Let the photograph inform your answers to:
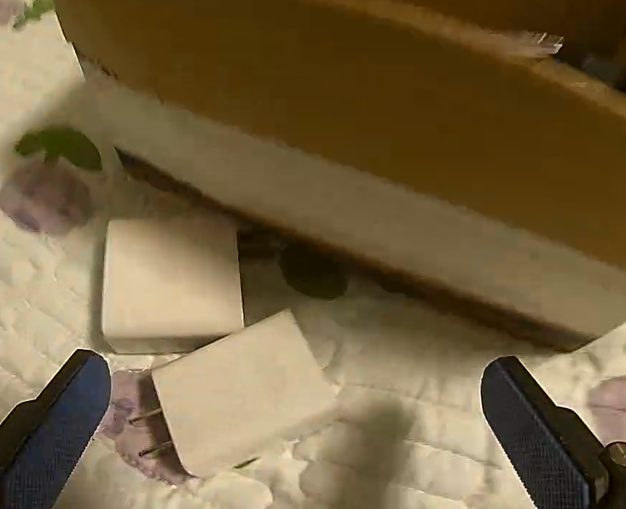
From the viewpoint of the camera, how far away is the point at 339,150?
11.0 centimetres

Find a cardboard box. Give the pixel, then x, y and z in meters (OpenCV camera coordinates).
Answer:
(370, 87), at (0.013, -0.035, 0.091)

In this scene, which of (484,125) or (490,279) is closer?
(484,125)

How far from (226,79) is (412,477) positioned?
5.09 inches

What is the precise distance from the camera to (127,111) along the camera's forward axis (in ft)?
0.45

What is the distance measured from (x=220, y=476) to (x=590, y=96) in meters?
0.15

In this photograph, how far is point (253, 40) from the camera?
0.09 metres

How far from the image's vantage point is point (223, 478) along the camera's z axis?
0.13 metres

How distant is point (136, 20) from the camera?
99 mm

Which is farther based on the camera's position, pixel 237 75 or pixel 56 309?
pixel 56 309

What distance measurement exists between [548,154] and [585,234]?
0.03 m

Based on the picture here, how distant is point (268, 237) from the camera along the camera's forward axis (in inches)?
7.05

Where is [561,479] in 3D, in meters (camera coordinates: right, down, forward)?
(0.049, 0.045, 0.069)

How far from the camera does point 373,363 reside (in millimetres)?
152

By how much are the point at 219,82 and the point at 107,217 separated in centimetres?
10.4

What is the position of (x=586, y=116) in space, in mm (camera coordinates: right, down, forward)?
(54, -26, 73)

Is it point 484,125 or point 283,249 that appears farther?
point 283,249

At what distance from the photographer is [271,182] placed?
0.13 m
